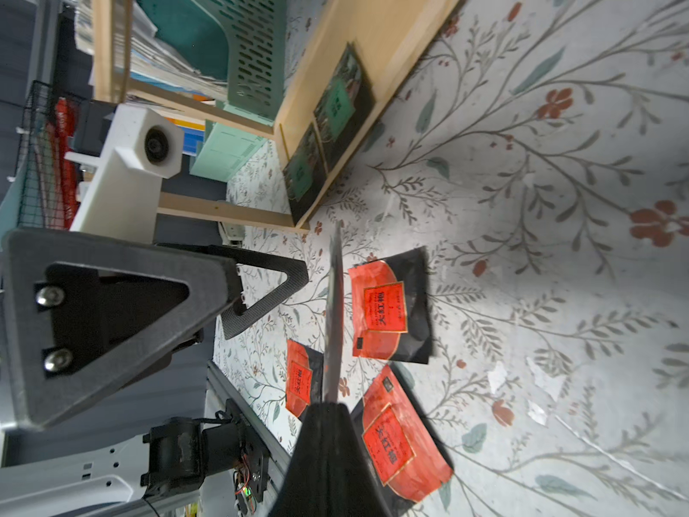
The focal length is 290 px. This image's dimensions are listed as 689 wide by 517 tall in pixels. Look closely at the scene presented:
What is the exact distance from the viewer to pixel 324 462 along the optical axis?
0.068 meters

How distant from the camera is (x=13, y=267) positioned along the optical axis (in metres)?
0.099

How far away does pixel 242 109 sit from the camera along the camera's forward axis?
430 millimetres

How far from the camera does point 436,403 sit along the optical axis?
215 mm

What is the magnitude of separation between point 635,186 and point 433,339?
0.137m

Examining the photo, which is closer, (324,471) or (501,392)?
(324,471)

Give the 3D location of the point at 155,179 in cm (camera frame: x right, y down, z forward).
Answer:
(-12.3, -4.8, 18.1)

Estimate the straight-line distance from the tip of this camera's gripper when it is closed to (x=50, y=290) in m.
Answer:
0.113

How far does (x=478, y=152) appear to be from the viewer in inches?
7.90

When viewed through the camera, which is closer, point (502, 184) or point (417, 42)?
point (502, 184)

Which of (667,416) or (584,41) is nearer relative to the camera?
(667,416)

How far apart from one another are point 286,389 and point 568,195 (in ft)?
1.158

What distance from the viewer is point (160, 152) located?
179mm

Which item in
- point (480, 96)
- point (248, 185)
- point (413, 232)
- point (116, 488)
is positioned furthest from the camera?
point (248, 185)

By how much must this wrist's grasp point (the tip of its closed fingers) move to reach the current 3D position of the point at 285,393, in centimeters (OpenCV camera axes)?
(-7.8, 12.2, 29.8)

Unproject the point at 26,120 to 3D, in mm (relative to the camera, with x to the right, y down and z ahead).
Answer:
(-618, -249, 525)

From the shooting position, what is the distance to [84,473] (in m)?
0.353

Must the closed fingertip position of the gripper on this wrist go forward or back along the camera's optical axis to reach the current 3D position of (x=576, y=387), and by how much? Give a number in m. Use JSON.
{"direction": "forward", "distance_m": 0.056}

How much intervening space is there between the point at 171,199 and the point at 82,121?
0.124 m

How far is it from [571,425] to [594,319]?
0.170ft

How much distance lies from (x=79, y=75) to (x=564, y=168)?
34.26 inches

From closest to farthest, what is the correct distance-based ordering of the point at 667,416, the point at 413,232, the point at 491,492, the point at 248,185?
the point at 667,416 < the point at 491,492 < the point at 413,232 < the point at 248,185

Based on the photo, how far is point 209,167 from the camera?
635 mm

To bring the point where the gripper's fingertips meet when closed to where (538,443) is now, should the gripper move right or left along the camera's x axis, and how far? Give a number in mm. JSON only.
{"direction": "right", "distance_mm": 108}

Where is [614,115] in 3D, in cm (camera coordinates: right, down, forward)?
(13.2, -6.6, 14.7)

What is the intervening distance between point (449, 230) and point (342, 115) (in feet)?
0.490

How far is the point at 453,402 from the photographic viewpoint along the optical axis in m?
0.204
